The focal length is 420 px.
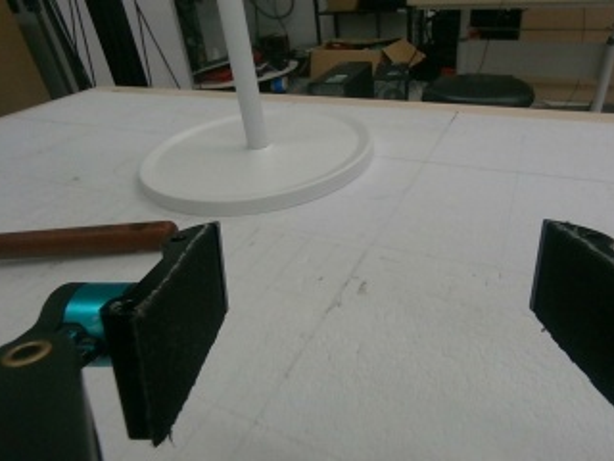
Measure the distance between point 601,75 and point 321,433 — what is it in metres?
1.97

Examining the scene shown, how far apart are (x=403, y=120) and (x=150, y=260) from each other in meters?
0.29

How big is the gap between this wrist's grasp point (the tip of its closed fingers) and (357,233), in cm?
15.8

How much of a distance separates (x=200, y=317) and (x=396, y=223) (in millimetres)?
203

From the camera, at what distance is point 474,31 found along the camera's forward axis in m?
1.88

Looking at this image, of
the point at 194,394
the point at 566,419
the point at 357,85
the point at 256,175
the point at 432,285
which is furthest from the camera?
the point at 357,85

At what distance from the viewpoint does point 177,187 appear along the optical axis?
0.33 metres

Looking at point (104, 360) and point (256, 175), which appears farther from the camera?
point (256, 175)

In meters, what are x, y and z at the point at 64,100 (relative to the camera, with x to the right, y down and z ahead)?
(-0.370, -0.198, 0.660)

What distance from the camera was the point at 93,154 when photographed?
44.4cm

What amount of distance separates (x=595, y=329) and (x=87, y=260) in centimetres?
28.3

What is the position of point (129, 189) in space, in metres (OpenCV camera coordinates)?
(-0.149, -0.035, 0.362)

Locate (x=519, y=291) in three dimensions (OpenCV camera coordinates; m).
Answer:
(0.109, 0.031, 0.207)

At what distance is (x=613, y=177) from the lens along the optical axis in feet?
0.95

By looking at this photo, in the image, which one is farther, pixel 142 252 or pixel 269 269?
pixel 142 252

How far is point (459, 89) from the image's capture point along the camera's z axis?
1.20 metres

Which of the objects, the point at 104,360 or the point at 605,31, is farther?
the point at 605,31

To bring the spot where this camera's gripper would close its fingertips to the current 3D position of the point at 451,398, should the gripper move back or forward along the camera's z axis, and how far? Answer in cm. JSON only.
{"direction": "forward", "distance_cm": 5.2}

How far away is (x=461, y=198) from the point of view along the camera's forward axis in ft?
0.95

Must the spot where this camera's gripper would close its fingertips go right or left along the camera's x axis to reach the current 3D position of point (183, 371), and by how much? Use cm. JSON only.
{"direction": "left", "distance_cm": 3.9}

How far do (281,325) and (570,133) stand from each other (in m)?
0.32

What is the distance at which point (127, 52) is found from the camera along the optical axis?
1455 mm

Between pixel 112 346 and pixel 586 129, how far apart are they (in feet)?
1.41

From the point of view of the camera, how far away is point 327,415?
0.541 ft

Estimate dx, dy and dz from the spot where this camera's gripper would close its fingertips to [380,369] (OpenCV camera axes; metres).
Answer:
(0.016, 0.054, 0.068)

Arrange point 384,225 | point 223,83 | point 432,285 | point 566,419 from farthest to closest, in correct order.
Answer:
point 223,83 → point 384,225 → point 432,285 → point 566,419

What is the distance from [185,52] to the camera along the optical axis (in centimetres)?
267.0
